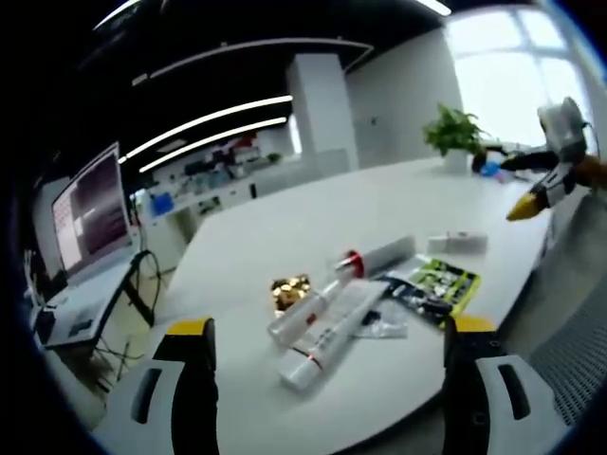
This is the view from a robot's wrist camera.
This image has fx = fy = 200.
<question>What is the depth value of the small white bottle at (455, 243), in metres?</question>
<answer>0.303 m.</answer>
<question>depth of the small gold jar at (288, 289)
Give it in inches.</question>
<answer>11.5 in.</answer>
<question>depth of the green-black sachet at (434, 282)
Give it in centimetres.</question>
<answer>25.7 cm.</answer>
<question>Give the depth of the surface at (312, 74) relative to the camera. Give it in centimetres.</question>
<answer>214.1 cm.</answer>
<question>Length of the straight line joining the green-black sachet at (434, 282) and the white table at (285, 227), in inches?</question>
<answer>17.1 in.</answer>
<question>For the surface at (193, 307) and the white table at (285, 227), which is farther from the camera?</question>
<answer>The white table at (285, 227).</answer>
